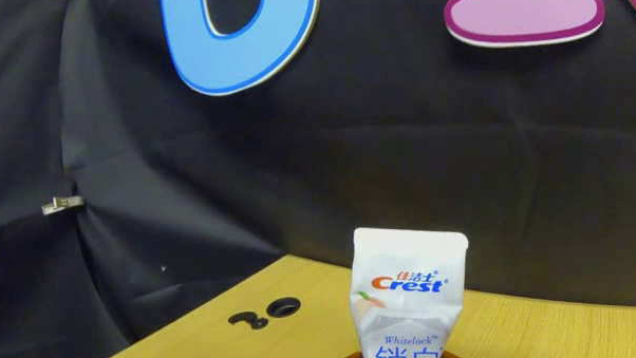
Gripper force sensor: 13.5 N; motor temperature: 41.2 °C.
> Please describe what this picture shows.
A white Crest package stands near the edge of a light wooden surface, in front of a black fabric backdrop with parts of blue and pink shapes visible at the top.
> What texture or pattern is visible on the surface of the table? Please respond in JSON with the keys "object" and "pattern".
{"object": "table", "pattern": "wood grain"}
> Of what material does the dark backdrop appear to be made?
The backdrop appears to be made of fabric.
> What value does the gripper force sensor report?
13.5 N
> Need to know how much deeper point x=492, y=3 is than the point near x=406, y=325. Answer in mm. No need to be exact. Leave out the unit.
90
